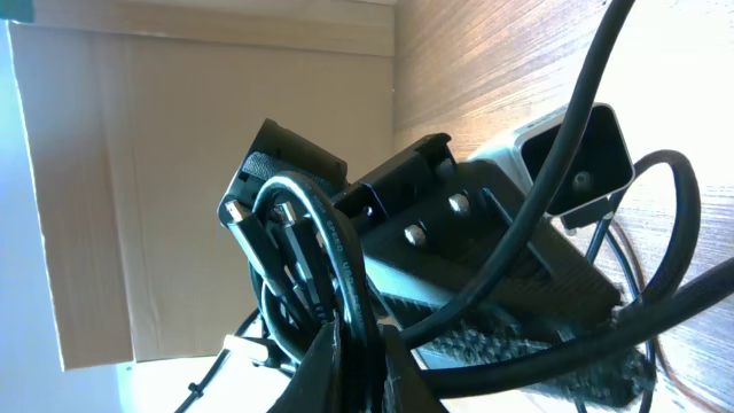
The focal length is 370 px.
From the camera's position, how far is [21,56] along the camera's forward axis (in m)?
0.688

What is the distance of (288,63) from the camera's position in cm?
79.0

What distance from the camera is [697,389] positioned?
26.0 centimetres

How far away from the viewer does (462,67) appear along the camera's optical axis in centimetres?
54.9

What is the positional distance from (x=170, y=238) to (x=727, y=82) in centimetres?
86.9

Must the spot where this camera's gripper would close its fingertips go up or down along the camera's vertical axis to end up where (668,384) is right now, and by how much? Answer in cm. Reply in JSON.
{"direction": "down", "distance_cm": 10.1}

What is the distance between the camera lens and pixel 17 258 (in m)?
0.937

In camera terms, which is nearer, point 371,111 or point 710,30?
point 710,30

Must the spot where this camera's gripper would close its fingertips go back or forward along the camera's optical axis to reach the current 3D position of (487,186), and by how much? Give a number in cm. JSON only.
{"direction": "forward", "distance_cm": 4.6}

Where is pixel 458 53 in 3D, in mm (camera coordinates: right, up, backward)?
(143, 229, -558)

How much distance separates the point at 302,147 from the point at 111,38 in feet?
2.397

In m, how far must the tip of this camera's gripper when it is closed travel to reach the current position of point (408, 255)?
0.044

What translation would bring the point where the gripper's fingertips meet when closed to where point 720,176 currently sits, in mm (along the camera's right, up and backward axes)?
(233, 54, -146)

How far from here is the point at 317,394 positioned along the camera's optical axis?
6.0cm

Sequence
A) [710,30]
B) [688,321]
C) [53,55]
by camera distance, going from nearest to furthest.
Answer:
1. [710,30]
2. [688,321]
3. [53,55]

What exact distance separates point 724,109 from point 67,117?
0.950 metres

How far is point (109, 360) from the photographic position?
81.6 cm

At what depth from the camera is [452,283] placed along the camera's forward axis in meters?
0.118

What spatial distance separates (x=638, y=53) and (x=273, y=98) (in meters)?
0.660

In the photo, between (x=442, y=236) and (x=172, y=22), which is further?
(x=172, y=22)

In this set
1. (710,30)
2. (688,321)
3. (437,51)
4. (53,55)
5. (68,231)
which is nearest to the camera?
(710,30)

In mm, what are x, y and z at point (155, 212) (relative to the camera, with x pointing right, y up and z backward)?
(-439, -16, -781)

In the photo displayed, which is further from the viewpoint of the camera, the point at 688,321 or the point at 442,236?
the point at 688,321

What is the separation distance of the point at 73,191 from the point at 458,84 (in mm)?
765

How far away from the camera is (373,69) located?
829mm

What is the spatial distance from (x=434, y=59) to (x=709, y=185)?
46.9 centimetres

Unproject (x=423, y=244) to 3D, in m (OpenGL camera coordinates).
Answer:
(0.022, -0.015, -0.137)
